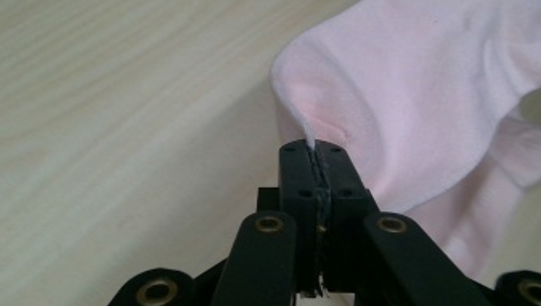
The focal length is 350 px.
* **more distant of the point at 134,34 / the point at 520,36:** the point at 134,34
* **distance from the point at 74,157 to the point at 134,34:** 8.6 cm
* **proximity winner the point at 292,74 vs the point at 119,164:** the point at 292,74
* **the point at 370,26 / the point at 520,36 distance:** 6.5 cm
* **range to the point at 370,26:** 14.1 cm
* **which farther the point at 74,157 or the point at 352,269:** the point at 74,157
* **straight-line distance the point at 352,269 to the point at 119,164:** 14.9 cm
